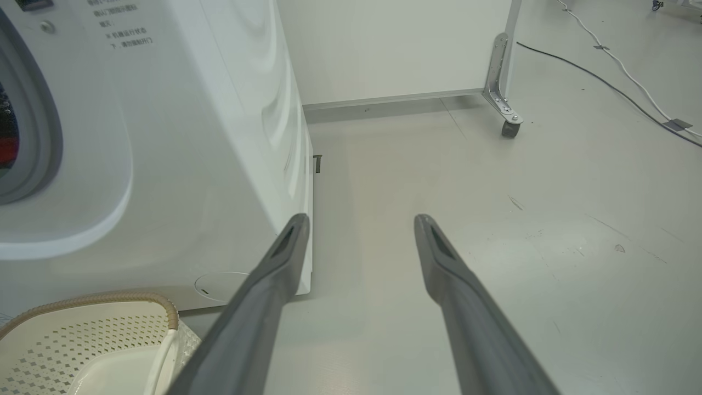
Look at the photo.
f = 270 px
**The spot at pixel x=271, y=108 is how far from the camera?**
The spot at pixel x=271, y=108 is at a depth of 39.0 cm.

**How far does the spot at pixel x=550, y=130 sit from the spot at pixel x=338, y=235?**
The Euclidean distance from the spot at pixel x=338, y=235 to the spot at pixel x=550, y=130 measures 69.4 cm.

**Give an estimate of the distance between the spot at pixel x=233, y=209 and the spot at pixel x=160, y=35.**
The segment joining the spot at pixel x=233, y=209 and the spot at pixel x=160, y=35 has a length of 16.6 cm.

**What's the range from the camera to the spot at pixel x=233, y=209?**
The photo places the spot at pixel x=233, y=209 at a depth of 29.7 cm.

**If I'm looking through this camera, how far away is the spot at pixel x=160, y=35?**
The range from the camera to the spot at pixel x=160, y=35 is 17.4 cm.

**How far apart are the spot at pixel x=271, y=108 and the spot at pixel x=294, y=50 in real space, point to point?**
The vector from the spot at pixel x=271, y=108 to the spot at pixel x=294, y=50 has a length of 40.3 cm.

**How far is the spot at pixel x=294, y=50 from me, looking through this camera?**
The spot at pixel x=294, y=50 has a depth from the camera of 69.0 cm.

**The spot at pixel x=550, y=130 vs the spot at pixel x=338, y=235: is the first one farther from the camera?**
Yes

